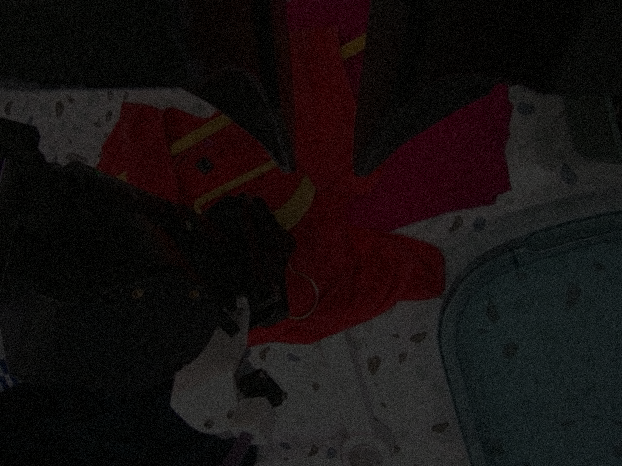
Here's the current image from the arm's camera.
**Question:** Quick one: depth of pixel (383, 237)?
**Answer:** About 15.0 inches.

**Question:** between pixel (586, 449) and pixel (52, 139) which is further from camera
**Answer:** Pixel (52, 139) lies farther out.

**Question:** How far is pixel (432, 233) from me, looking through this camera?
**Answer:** 15.1 inches from the camera.

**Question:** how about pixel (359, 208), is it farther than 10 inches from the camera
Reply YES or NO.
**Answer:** YES

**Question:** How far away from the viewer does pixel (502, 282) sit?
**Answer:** About 14.8 inches from the camera.

